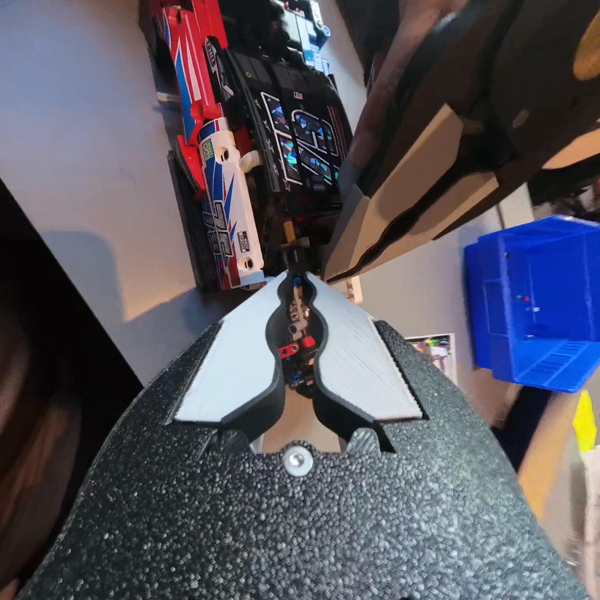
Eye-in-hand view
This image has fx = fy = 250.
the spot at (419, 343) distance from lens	31.2cm
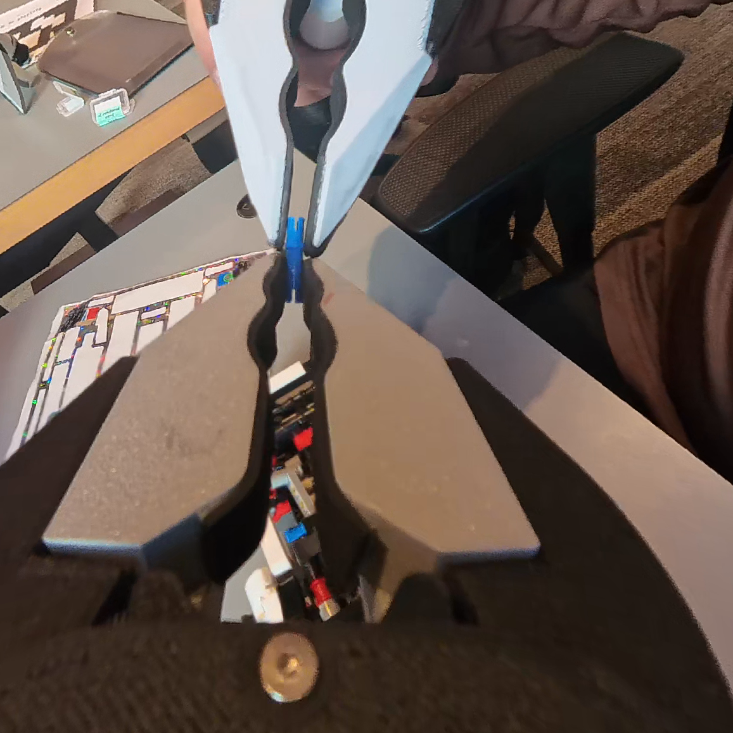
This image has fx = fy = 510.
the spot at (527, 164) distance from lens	35.9cm
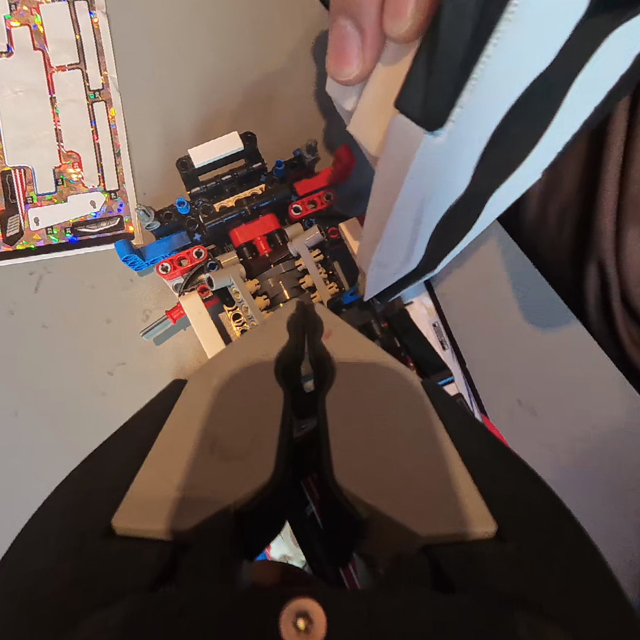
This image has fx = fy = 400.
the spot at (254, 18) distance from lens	22.6cm
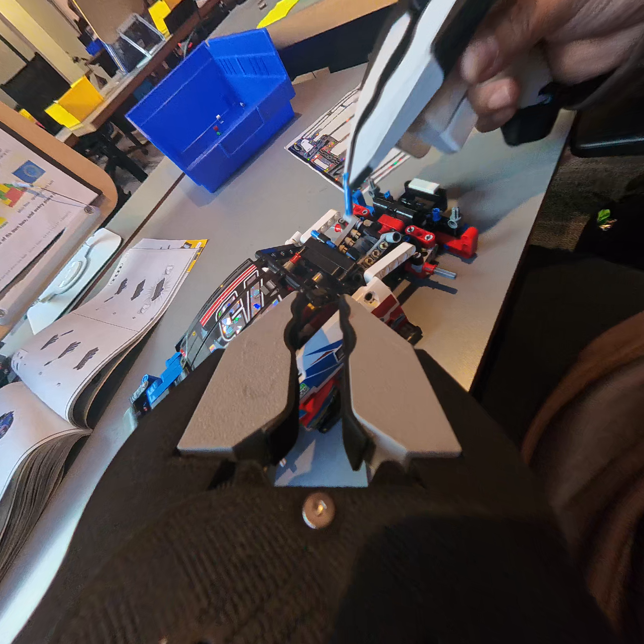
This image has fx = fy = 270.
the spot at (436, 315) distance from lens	19.1cm
